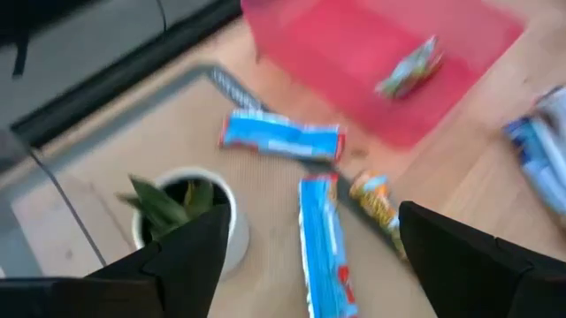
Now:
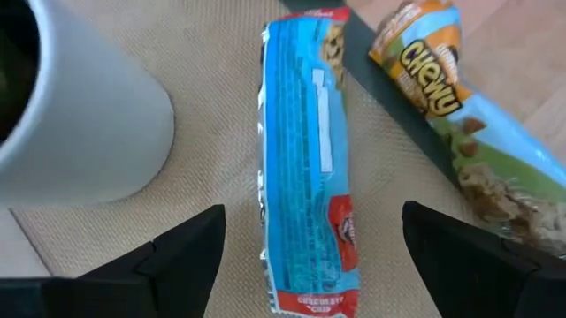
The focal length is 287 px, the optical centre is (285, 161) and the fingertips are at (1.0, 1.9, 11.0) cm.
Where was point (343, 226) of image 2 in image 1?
[346, 281]
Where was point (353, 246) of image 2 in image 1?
[352, 291]
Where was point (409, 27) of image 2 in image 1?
[365, 184]
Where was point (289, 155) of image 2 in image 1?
[317, 248]
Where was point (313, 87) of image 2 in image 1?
[325, 212]
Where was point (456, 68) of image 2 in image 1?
[387, 203]
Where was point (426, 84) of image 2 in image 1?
[376, 210]
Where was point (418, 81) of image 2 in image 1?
[372, 209]
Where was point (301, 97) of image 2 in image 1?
[320, 218]
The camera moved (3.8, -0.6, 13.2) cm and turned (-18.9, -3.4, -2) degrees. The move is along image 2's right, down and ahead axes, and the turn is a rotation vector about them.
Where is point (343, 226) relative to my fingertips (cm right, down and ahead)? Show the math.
In image 1: (346, 281)
Lens distortion: small
Corrected for the turn = (346, 281) rotated by (18.9, 3.4, 2) degrees = (356, 183)
Disparity in y = 183 - 226 = -43 px
Pixels from centre = 183 - 161 = 22 px
Depth = (focal length * move down - pixels from centre * move ahead) / disparity = (287 * (-0.6) - 22 * 13.2) / (-43) = (-172.2 - 290.4) / (-43) = -462.6 / (-43) = 10.8 cm
Right of the camera = (x - centre x) * depth / focal length = (343 - 285) * 10.8 / 287 = 2.2 cm
Down from the camera = (y - centre y) * depth / focal length = (226 - 161) * 10.8 / 287 = 2.4 cm
From the fingertips = (right, down, depth) - fingertips = (2.2, 2.4, 10.8) - (1.0, 1.9, 11.0) = (1.2, 0.5, -0.2) cm
Would the fingertips close on that exact spot? yes
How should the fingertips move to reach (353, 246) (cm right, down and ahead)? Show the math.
In image 1: (352, 291)
Lens distortion: small
Corrected for the turn = (352, 291) rotated by (18.9, 3.4, 2) degrees = (361, 192)
Disparity in y = 192 - 246 = -54 px
Pixels from centre = 192 - 161 = 31 px
Depth = (focal length * move down - pixels from centre * move ahead) / disparity = (287 * (-0.6) - 31 * 13.2) / (-54) = (-172.2 - 409.2) / (-54) = -581.4 / (-54) = 10.8 cm
Right of the camera = (x - centre x) * depth / focal length = (353 - 285) * 10.8 / 287 = 2.6 cm
Down from the camera = (y - centre y) * depth / focal length = (246 - 161) * 10.8 / 287 = 3.2 cm
From the fingertips = (right, down, depth) - fingertips = (2.6, 3.2, 10.8) - (1.0, 1.9, 11.0) = (1.6, 1.3, -0.2) cm
Would the fingertips close on that exact spot? maybe
